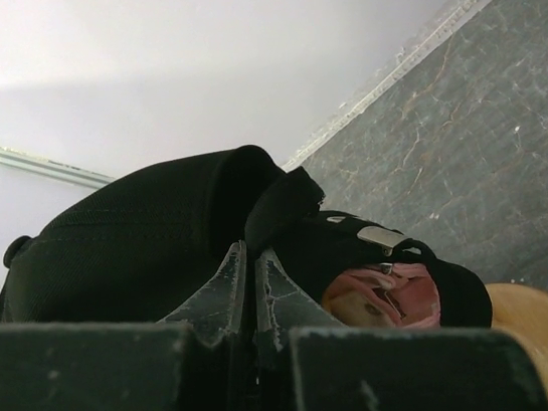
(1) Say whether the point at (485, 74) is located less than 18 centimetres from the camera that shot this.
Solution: no
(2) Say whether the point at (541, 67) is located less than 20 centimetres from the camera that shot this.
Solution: no
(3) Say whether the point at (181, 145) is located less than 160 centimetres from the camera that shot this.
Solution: yes
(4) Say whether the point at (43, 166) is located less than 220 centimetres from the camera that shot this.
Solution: yes
